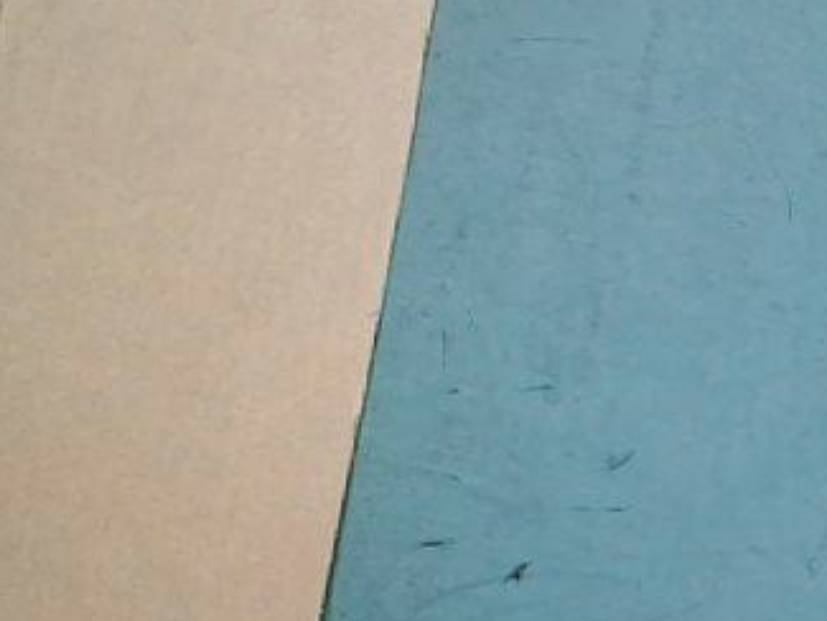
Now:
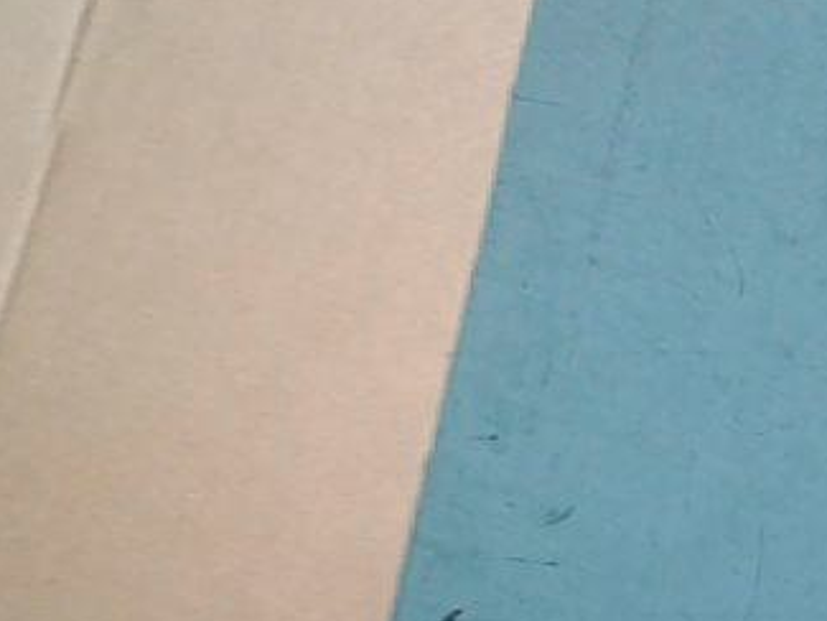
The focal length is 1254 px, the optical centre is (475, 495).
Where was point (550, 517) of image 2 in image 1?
[611, 463]
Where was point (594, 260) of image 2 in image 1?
[635, 198]
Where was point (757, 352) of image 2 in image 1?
[811, 275]
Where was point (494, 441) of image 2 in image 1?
[548, 390]
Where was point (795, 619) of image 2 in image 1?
out of view
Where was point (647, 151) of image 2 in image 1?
[682, 80]
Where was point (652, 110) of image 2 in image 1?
[684, 38]
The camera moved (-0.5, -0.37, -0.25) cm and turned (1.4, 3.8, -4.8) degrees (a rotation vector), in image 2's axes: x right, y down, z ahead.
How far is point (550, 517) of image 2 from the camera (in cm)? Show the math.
Match in image 1: (611, 463)
Lens distortion: small
Without the rotation = (611, 463) rotated by (-1.4, -3.8, 4.8) degrees = (528, 502)
Disparity in x = 528 - 550 = -22 px
Pixels from centre = 528 - 475 = 53 px
Depth = (focal length × move right - pixels from centre × move ahead) / disparity = (1254 × (-0.5) - 53 × (-0.25)) / (-22) = (-627 - (-13.25)) / (-22) = -613.75 / (-22) = 27.9 cm
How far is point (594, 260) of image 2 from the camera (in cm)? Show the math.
Match in image 1: (635, 198)
Lens distortion: small
Without the rotation = (635, 198) rotated by (-1.4, -3.8, 4.8) degrees = (573, 243)
Disparity in x = 573 - 594 = -21 px
Pixels from centre = 573 - 475 = 98 px
Depth = (focal length × move right - pixels from centre × move ahead) / disparity = (1254 × (-0.5) - 98 × (-0.25)) / (-21) = (-627 - (-24.5)) / (-21) = -602.5 / (-21) = 28.7 cm
